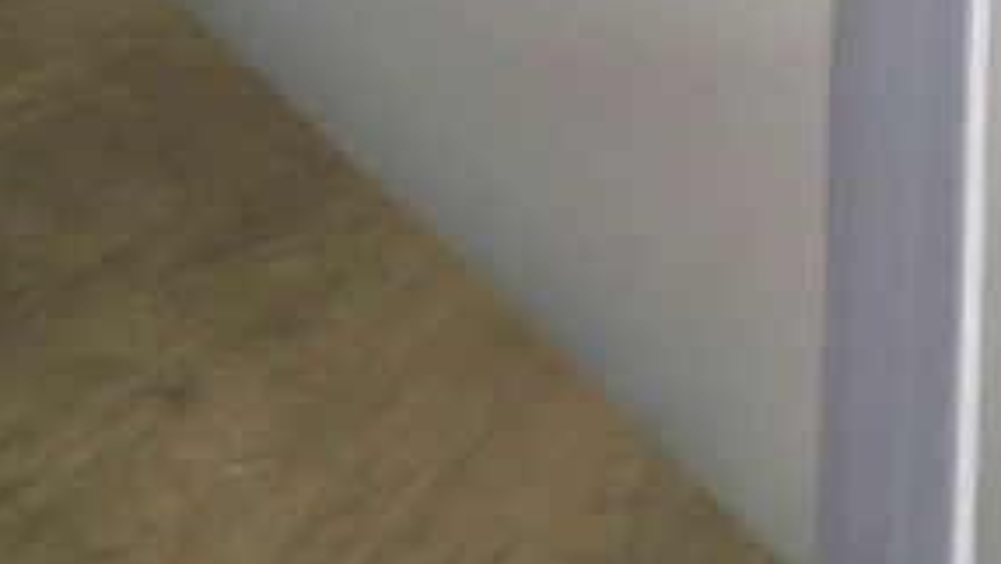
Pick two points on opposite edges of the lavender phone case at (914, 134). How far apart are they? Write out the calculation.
Actual span ≈ 1.2 cm
Opposite edges: (830, 132), (984, 137)
Span in pixels = √((984 - 830)² + (137 - 132)²) = 154 px
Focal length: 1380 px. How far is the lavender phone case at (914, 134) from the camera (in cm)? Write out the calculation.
Depth = focal length · actual span / span in pixels = 1380 · 1.2 / 154 = 10.8 cm
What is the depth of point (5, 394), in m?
0.489
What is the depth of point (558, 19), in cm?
79.2
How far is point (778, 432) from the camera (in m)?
0.847
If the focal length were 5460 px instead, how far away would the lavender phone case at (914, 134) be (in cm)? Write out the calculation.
Depth = focal length · actual span / span in pixels = 5460 · 1.2 / 154 = 42.5 cm
